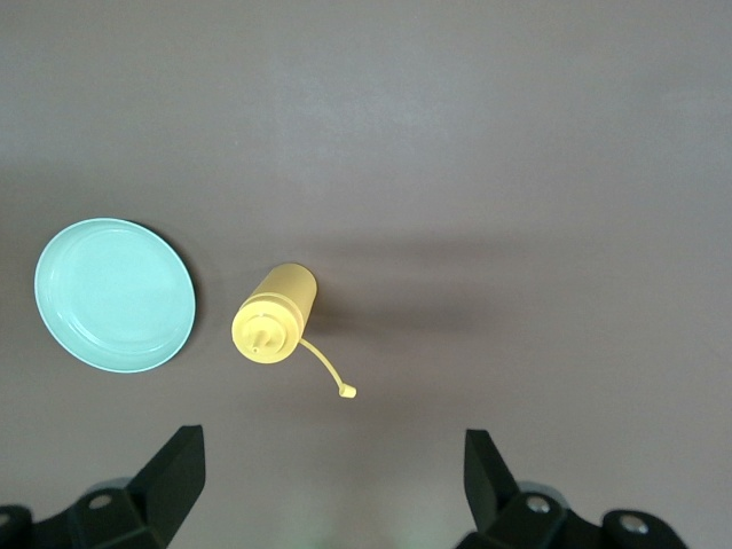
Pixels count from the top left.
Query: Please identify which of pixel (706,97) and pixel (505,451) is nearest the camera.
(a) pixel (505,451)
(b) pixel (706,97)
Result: b
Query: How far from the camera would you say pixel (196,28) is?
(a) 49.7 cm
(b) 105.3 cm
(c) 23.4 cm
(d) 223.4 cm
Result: a
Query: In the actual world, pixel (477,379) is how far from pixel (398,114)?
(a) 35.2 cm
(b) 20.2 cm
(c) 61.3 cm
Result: a
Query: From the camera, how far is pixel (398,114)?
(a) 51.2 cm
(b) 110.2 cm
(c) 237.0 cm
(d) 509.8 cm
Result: a
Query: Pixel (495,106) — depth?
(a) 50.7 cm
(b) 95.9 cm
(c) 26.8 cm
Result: a
